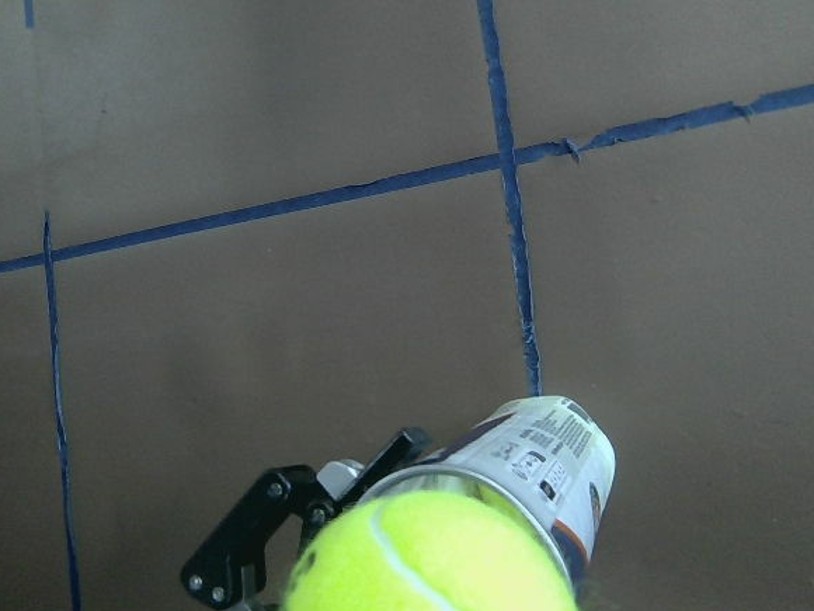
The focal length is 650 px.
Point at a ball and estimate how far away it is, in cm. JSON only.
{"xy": [418, 563], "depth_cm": 14.5}
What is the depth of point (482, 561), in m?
0.147
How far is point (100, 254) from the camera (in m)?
0.541
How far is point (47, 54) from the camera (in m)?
0.568
